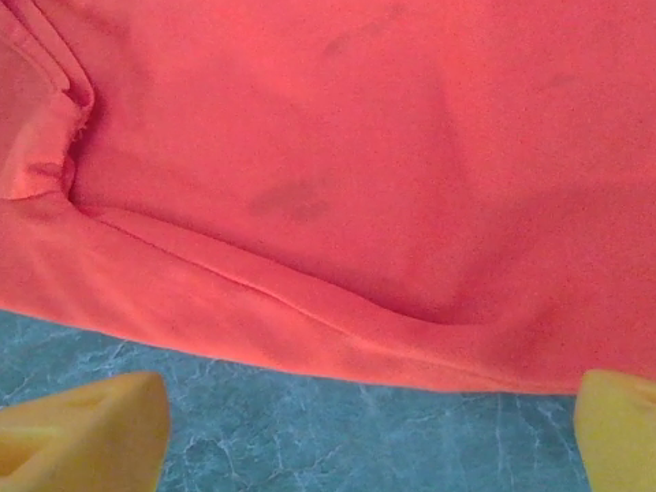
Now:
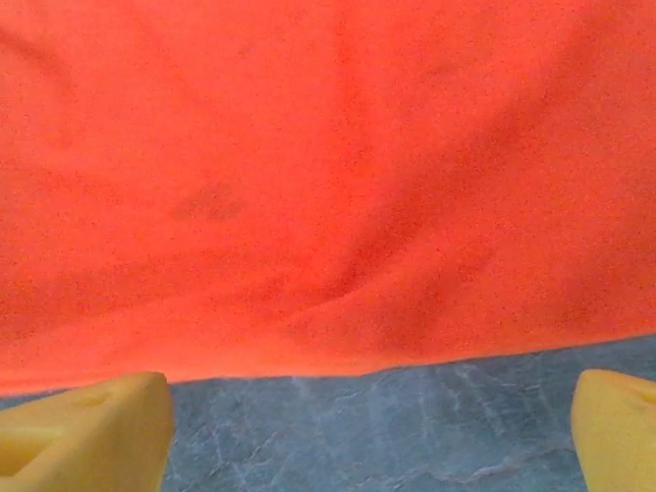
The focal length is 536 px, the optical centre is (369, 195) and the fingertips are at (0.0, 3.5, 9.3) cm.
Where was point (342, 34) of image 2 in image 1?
[446, 36]
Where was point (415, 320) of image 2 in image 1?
[506, 345]
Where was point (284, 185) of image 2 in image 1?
[373, 189]
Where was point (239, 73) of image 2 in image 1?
[331, 68]
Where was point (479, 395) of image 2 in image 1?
[561, 436]
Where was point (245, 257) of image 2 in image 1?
[327, 262]
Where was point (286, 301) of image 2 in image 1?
[369, 313]
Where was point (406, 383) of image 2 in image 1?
[484, 413]
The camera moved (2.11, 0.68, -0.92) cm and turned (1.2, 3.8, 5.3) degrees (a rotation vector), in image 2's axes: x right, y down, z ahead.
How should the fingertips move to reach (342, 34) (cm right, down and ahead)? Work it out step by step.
Match in image 1: (446, 36)
Lens distortion: small
With the camera's turn undone = (446, 36) rotated by (-1.2, -3.8, -5.3) degrees = (395, 44)
Parallax in x = 395 - 342 = 53 px
Pixels from centre = 395 - 369 = 26 px
Depth = (focal length · move right - pixels from centre · move ahead) / parallax = (536 · 2.11 - 26 · (-0.92)) / 53 = (1130.96 - (-23.92)) / 53 = 1154.88 / 53 = 21.8 cm
Right of the camera = (x - centre x) · depth / focal length = (342 - 369) · 21.8 / 536 = -1.1 cm
Down from the camera = (y - centre y) · depth / focal length = (34 - 195) · 21.8 / 536 = -6.5 cm
From the fingertips = (right, down, depth) - fingertips = (-1.1, -6.5, 21.8) - (0.0, 3.5, 9.3) = (-1.1, -10.0, 12.5) cm
Would the fingertips close on that exact spot? no
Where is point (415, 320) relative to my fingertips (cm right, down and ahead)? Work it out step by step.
Match in image 1: (506, 345)
Lens distortion: small
With the camera's turn undone = (506, 345) rotated by (-1.2, -3.8, -5.3) degrees = (483, 343)
Parallax in x = 483 - 415 = 68 px
Pixels from centre = 483 - 369 = 114 px
Depth = (focal length · move right - pixels from centre · move ahead) / parallax = (536 · 2.11 - 114 · (-0.92)) / 68 = (1130.96 - (-104.88)) / 68 = 1235.84 / 68 = 18.2 cm
Right of the camera = (x - centre x) · depth / focal length = (415 - 369) · 18.2 / 536 = 1.6 cm
Down from the camera = (y - centre y) · depth / focal length = (320 - 195) · 18.2 / 536 = 4.2 cm
From the fingertips = (right, down, depth) - fingertips = (1.6, 4.2, 18.2) - (0.0, 3.5, 9.3) = (1.6, 0.7, 8.9) cm
Would the fingertips close on that exact spot? no
